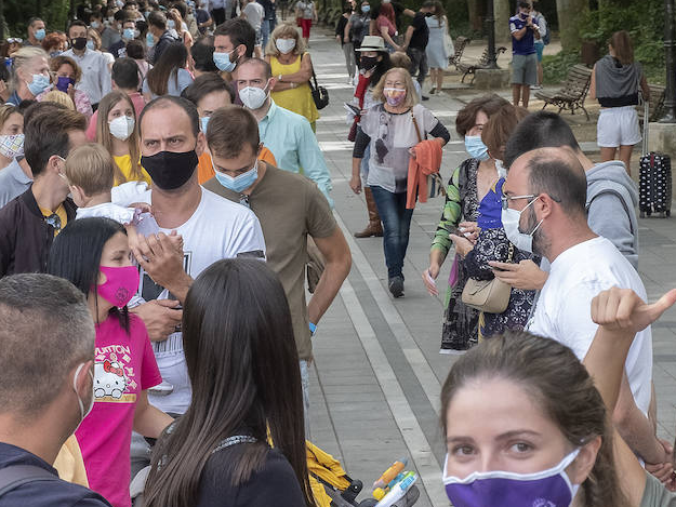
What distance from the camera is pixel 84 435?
497 cm

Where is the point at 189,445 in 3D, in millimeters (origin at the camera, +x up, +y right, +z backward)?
(-434, -334, -3659)

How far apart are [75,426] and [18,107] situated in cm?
783

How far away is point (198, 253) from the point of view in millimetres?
6333

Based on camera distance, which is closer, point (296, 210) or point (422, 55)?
point (296, 210)

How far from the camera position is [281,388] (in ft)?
12.4

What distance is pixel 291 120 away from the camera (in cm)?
1000

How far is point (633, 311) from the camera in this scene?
3.78m

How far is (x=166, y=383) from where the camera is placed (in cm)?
618

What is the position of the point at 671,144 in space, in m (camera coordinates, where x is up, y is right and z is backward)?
(1.58, 4.82, -23.58)

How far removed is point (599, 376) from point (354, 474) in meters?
4.62

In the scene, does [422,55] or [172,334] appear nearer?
[172,334]

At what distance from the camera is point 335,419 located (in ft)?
32.0

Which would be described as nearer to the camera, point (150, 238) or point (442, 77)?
point (150, 238)

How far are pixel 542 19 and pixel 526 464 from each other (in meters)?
28.8

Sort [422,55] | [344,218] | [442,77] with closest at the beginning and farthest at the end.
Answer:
[344,218] < [422,55] < [442,77]

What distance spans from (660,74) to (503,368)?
105 feet

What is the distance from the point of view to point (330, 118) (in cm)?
3109

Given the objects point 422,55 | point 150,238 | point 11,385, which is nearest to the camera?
point 11,385

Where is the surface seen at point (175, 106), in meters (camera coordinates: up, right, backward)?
(0.58, -0.64, -6.39)

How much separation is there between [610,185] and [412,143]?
6.43 meters

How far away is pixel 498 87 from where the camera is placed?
3498cm

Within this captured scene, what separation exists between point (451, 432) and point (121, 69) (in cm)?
1075
